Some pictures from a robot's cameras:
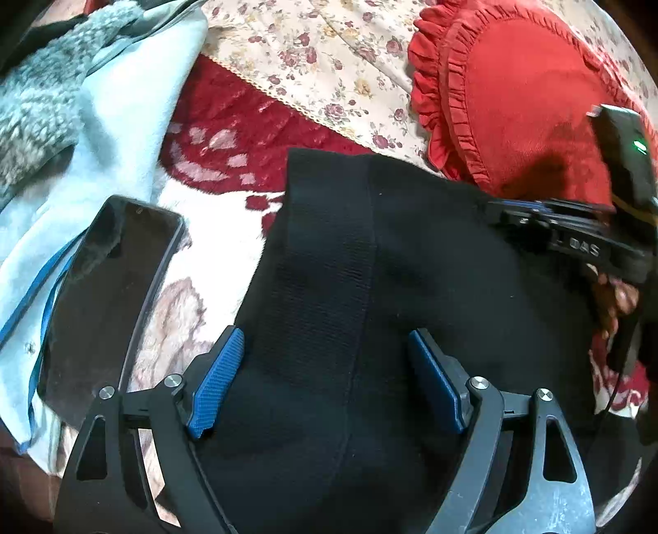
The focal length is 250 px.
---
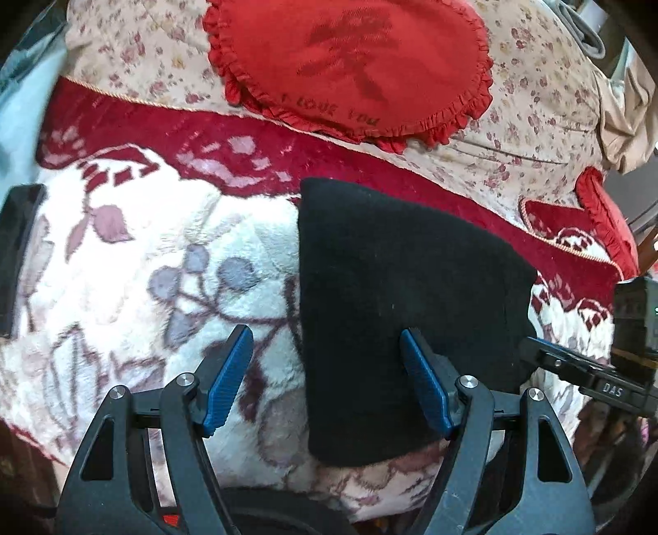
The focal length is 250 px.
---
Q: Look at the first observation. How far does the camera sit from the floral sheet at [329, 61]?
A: 266 mm
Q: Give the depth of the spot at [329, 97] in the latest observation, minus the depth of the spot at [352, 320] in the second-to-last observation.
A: 150 mm
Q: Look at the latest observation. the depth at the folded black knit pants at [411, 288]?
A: 136 mm
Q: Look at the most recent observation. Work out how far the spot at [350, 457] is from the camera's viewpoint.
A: 109 mm
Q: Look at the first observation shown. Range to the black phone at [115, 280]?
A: 114 mm
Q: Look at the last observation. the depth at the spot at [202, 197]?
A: 167 mm
